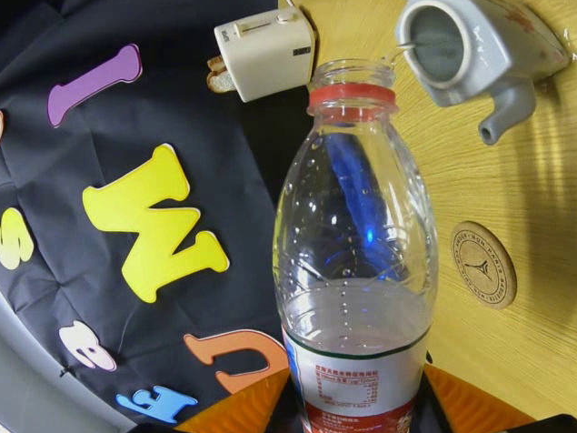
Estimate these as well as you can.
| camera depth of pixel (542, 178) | 12 cm |
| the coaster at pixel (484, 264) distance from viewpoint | 22 cm |
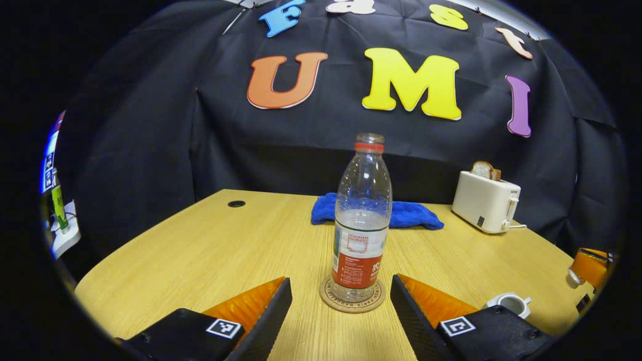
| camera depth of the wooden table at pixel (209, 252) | 28 cm |
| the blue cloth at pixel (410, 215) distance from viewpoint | 43 cm |
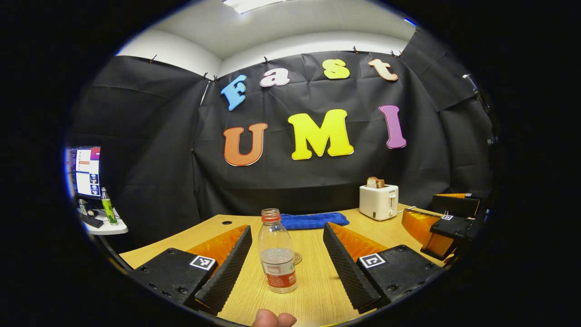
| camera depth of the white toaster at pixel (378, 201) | 48 cm |
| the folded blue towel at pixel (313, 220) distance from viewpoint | 54 cm |
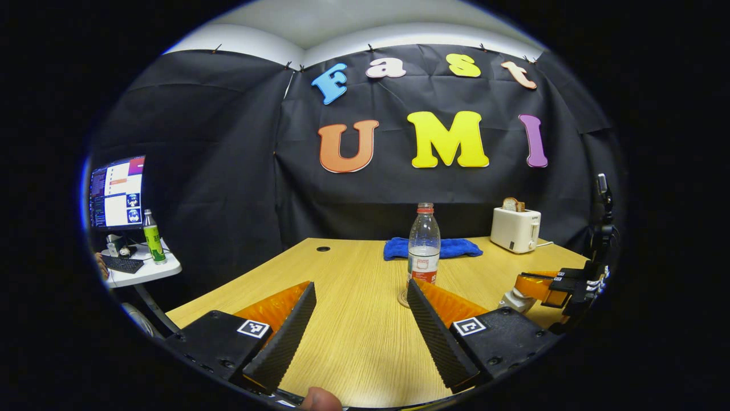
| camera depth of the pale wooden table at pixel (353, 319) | 26 cm |
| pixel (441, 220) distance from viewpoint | 72 cm |
